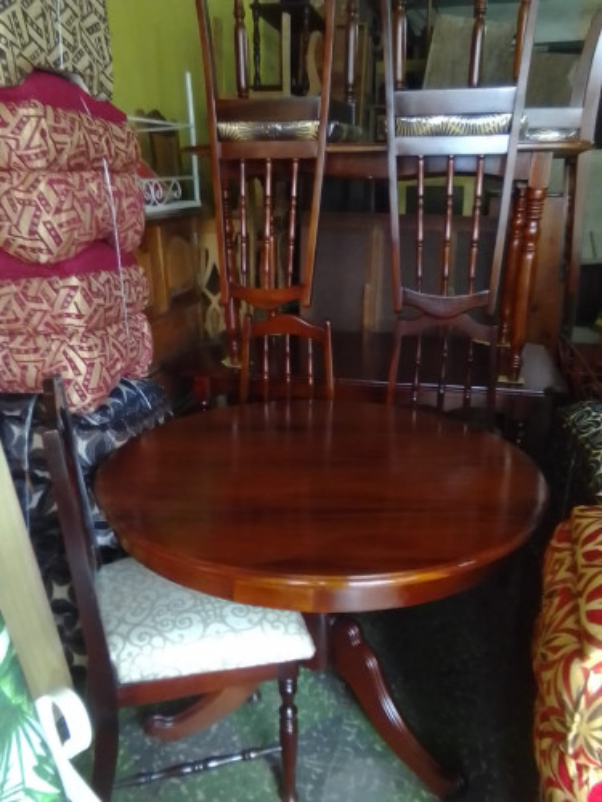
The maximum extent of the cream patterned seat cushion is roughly 45 centimeters.
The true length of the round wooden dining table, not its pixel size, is 89 centimeters.
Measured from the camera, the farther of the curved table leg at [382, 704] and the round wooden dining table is the curved table leg.
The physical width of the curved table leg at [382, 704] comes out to 7 centimeters.
